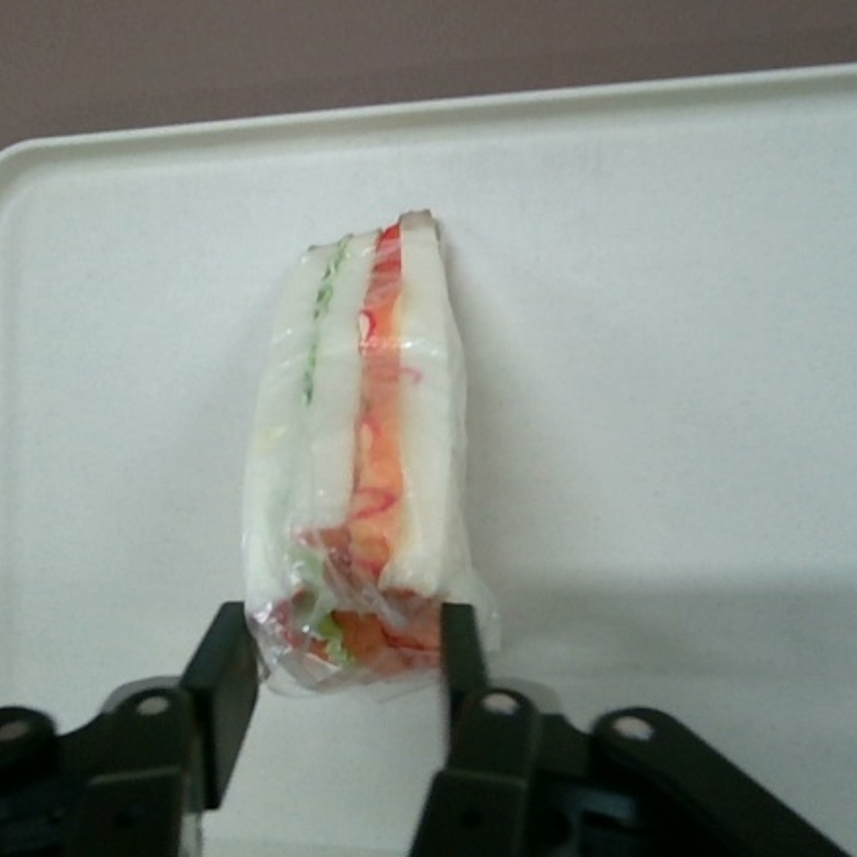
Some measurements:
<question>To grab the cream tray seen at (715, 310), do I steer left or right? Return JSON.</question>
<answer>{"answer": "right"}</answer>
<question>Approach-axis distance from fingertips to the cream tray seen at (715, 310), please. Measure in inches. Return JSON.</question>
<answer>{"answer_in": 3.5}</answer>
